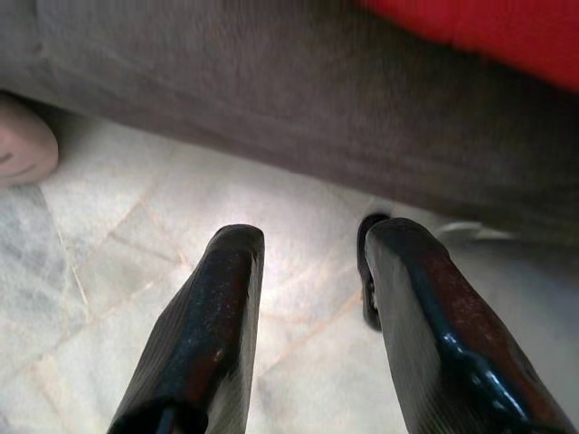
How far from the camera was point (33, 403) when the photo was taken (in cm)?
70.1

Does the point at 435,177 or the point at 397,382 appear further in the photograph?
the point at 435,177

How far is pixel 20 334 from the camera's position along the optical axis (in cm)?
70.1

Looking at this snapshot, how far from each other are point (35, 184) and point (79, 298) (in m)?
0.23

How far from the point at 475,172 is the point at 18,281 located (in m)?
0.81

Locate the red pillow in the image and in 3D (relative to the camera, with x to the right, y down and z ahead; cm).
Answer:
(488, 33), at (7.1, -6.7, 13.4)

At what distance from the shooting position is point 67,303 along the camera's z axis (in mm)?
687

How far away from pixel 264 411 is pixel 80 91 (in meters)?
0.57

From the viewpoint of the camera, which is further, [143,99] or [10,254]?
[10,254]

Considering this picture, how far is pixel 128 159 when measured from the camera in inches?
26.38

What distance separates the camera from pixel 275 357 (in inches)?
25.11

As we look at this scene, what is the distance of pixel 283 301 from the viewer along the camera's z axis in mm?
635

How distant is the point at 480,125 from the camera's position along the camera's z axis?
20.6cm

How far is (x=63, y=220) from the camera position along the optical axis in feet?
2.25

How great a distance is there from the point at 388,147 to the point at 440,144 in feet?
0.10

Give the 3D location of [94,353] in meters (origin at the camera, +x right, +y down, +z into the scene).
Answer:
(-0.371, 0.255, 0.682)

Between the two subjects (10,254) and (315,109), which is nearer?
(315,109)

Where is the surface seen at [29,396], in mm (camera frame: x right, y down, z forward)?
(-506, 343, 702)
